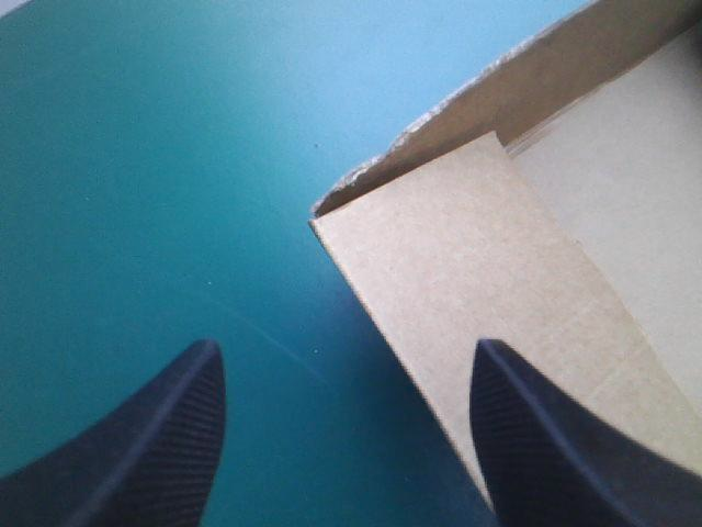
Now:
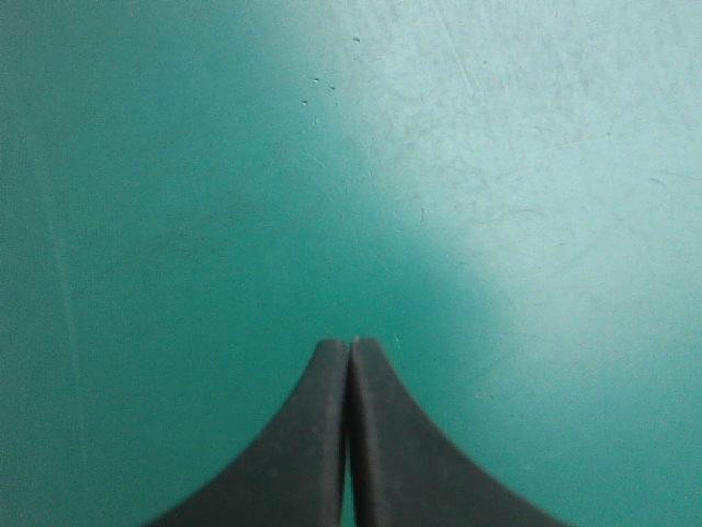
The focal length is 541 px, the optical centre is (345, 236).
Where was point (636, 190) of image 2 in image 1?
out of view
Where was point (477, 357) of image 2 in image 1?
out of view
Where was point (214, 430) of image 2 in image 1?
out of view
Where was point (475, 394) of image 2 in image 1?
out of view
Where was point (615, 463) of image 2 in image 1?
out of view
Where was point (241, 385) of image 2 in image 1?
out of view
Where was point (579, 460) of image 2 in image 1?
out of view
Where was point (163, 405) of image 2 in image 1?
out of view
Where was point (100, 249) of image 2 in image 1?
out of view
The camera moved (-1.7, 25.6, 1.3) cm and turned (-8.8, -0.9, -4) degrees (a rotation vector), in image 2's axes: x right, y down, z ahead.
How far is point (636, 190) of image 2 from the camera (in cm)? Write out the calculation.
In image 1: out of view, so can't triangulate
Depth by eye ≈ 26.8 cm
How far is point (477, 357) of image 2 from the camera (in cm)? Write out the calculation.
In image 1: out of view, so can't triangulate
Depth by eye ≈ 27.9 cm
